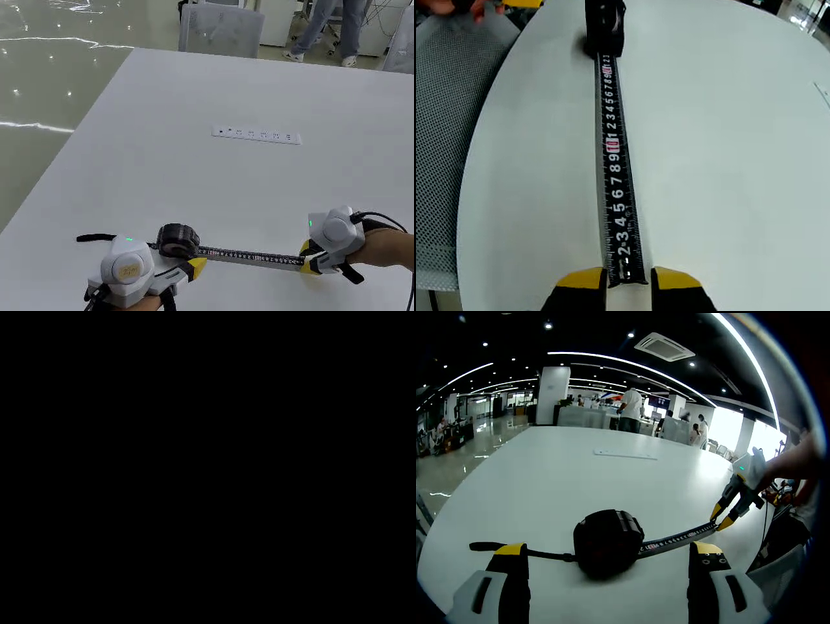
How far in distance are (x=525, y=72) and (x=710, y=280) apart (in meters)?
0.309

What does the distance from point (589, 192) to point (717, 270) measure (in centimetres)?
11.8

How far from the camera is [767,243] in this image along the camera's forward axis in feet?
0.416

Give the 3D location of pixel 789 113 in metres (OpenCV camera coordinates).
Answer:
(0.226, -0.066, 0.197)

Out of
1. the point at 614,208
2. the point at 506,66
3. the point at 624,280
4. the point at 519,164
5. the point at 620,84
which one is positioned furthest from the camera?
the point at 506,66

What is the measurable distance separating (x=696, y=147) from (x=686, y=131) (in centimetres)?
1.8

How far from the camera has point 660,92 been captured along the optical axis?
20.1 cm

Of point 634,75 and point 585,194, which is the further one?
point 634,75

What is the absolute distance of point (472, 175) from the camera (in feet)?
0.527

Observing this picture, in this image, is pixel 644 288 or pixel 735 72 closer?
pixel 644 288

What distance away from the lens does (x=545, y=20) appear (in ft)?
1.045

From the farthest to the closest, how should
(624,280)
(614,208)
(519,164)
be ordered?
(519,164), (614,208), (624,280)

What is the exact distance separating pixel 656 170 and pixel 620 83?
0.108 metres

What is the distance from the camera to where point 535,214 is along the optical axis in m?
0.144

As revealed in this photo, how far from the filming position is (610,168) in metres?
0.148

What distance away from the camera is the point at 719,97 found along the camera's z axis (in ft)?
0.659

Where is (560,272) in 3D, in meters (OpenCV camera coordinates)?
(-0.048, 0.085, 0.124)

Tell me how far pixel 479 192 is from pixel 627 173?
0.472 feet

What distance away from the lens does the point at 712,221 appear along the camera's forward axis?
14.0cm

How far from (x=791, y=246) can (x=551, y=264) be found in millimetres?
215

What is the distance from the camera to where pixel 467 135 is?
20.1 cm

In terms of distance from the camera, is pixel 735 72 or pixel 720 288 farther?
pixel 735 72

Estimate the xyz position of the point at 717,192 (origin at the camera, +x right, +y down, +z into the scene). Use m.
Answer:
(0.078, 0.029, 0.151)
